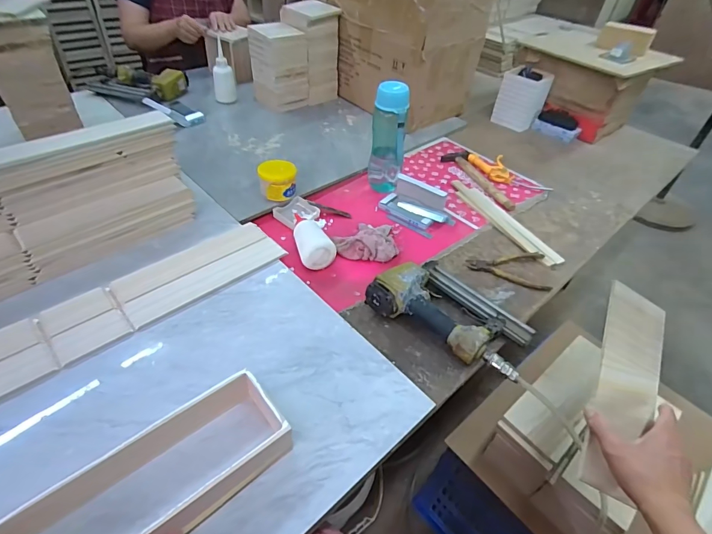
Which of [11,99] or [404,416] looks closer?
[404,416]

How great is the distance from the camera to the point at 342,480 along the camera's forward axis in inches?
18.44

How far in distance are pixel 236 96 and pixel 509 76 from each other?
32.42 inches

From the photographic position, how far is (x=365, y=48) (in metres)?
1.118

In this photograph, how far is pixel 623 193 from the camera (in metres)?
1.015

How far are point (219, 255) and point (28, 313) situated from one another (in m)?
0.303

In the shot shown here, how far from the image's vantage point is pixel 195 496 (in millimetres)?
404

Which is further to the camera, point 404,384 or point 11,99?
point 11,99

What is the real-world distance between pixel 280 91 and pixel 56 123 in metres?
0.542

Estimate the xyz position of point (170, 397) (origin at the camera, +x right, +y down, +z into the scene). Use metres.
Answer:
(-0.251, 0.175, 0.541)

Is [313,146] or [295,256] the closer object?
[295,256]

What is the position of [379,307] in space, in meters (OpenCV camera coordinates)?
(0.038, 0.064, 0.644)

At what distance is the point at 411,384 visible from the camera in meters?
0.567

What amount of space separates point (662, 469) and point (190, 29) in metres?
1.485

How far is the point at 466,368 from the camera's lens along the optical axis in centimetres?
60.0

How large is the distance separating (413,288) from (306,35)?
839 millimetres

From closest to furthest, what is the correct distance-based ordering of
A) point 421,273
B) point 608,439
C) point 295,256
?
point 608,439, point 421,273, point 295,256

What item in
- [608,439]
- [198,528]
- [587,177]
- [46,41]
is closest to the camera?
[198,528]

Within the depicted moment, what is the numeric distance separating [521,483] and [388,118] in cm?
74.3

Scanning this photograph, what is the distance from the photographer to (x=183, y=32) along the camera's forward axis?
1.227 metres

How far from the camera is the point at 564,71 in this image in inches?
44.83

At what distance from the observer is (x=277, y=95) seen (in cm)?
112.5

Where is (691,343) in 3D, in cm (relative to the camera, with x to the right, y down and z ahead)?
(126.2, 28.8, 152.9)
